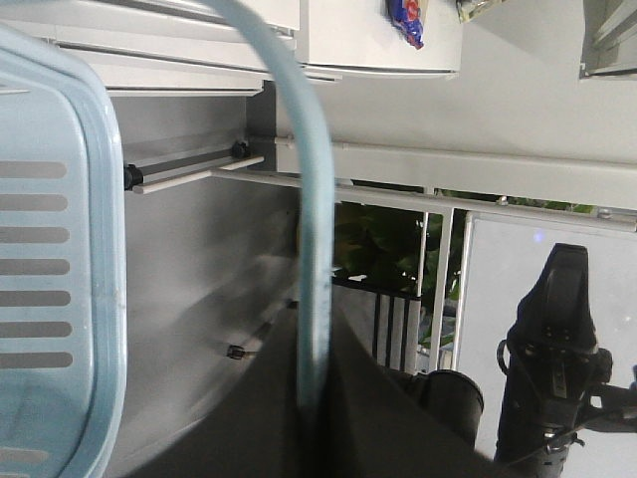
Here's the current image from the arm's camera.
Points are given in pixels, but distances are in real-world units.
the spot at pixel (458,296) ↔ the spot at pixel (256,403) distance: 122 centimetres
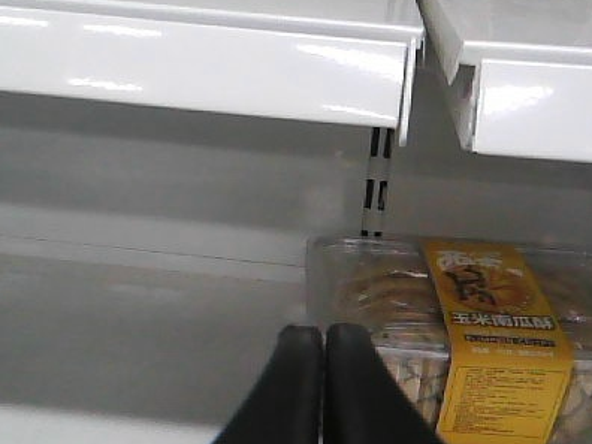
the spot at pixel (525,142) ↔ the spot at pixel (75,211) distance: 54 centimetres
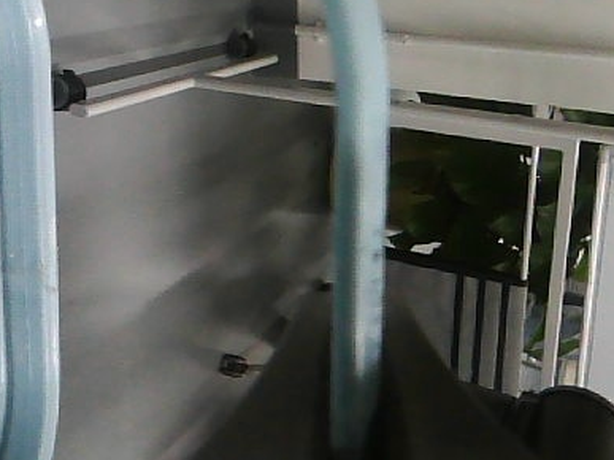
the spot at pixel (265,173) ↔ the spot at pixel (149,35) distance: 53 centimetres
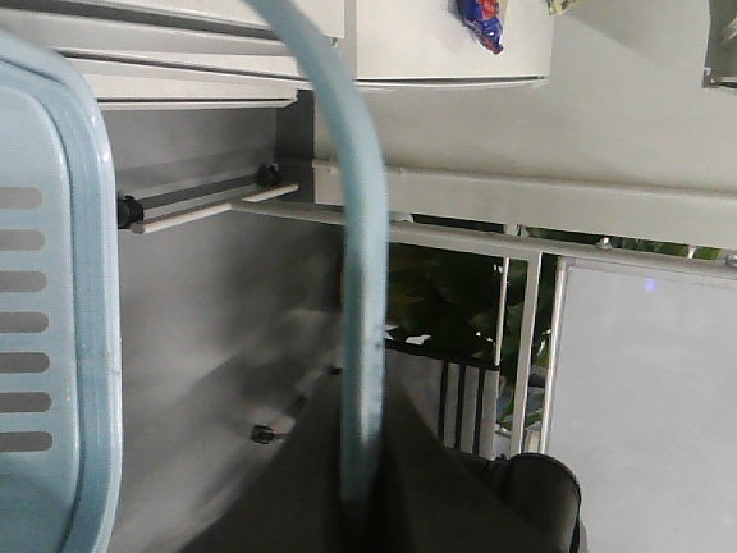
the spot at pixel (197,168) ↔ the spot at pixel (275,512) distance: 135 centimetres
